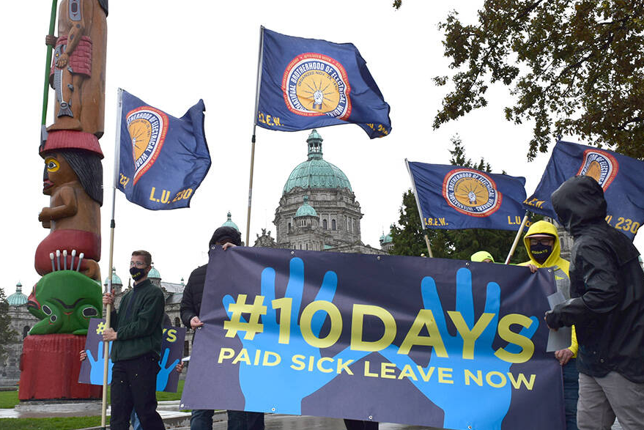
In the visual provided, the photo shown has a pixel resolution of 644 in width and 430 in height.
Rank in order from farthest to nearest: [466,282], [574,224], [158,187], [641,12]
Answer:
1. [641,12]
2. [158,187]
3. [466,282]
4. [574,224]

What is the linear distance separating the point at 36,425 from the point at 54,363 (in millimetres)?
6534

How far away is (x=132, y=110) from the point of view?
7984 mm

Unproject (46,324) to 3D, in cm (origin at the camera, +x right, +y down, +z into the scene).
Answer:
(-722, 286, 1660)

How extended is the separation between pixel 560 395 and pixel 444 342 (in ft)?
3.27

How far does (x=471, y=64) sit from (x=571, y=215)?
365 inches

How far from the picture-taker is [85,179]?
1758 cm

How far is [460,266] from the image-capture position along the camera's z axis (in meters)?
5.61

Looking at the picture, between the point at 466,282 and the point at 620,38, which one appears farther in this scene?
the point at 620,38

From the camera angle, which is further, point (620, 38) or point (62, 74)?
point (62, 74)

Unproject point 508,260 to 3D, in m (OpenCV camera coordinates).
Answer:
(1.77, 0.43, 6.22)

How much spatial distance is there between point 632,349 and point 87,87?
55.0ft

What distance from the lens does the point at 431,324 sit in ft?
18.1

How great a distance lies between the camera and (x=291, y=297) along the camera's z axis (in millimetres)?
5608

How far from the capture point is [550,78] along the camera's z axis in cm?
1306

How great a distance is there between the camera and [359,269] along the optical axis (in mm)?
5682

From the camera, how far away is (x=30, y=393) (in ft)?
53.6

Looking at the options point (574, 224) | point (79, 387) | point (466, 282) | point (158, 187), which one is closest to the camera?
point (574, 224)

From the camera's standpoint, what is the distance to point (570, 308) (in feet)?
14.0

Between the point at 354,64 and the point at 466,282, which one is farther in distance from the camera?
the point at 354,64

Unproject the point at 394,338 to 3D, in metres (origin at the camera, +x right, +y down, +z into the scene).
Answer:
(0.61, 1.04, 5.48)

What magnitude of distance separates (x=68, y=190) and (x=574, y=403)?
15.0 meters

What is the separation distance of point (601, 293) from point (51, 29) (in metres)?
18.5
